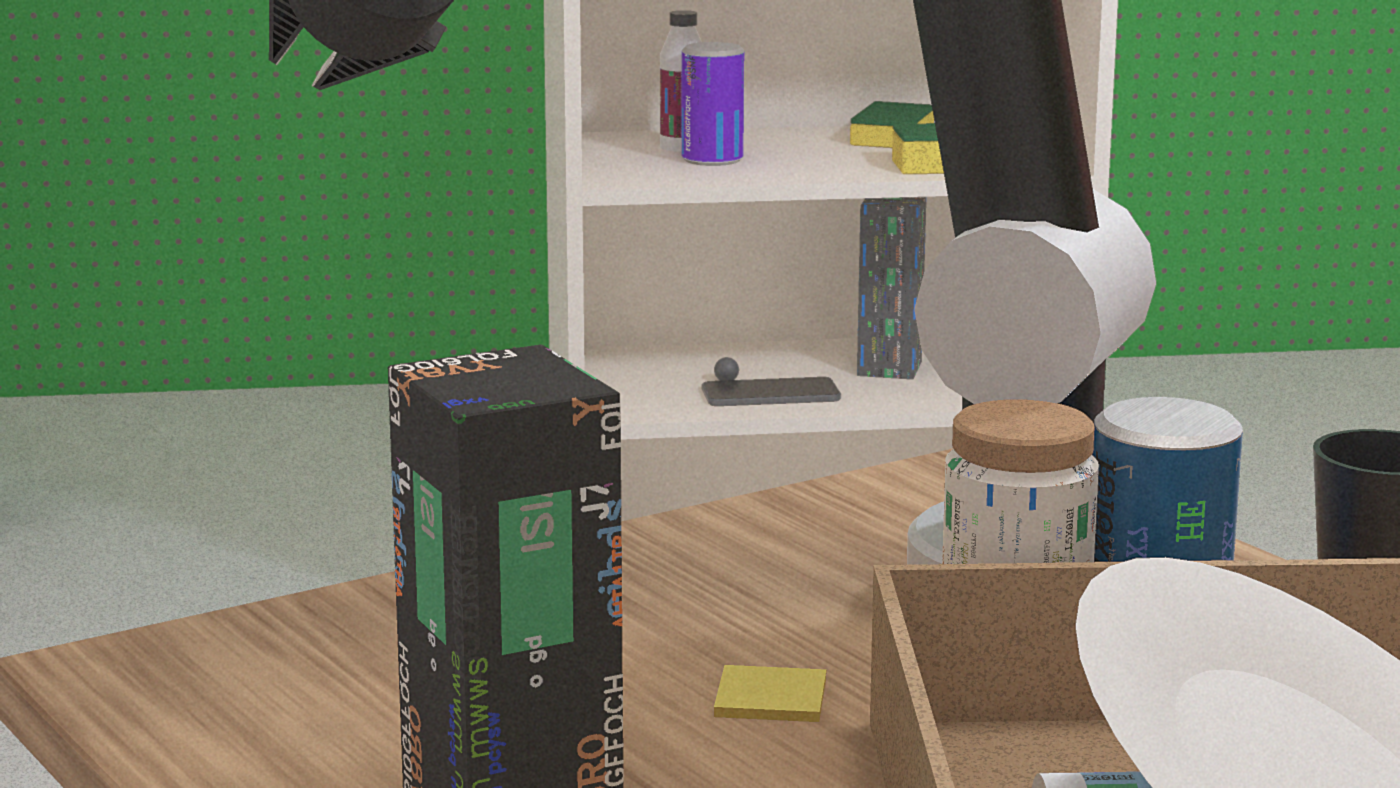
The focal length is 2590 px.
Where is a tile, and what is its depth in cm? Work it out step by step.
Location: (770, 693)
Edge pixels: (718, 690), (823, 695)
Span in the image = sqrt((823 - 718)^2 + (695 - 690)^2) = 105 px
Real span ≈ 4.7 cm
Depth = focal length * real span / span in the image = 2590 * 4.7 / 105 = 115.9 cm
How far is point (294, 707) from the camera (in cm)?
115.8
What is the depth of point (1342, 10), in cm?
376.4
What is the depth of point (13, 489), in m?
3.311
